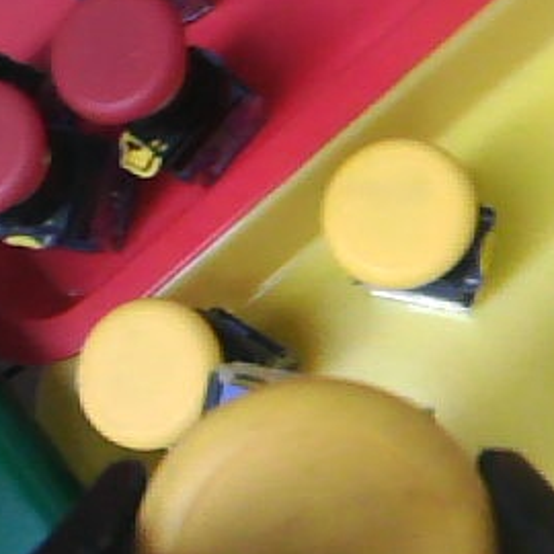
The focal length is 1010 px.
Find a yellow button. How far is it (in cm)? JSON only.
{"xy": [399, 202], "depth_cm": 25.0}
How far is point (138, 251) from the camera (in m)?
0.339
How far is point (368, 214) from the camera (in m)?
0.251
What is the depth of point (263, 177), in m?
0.305
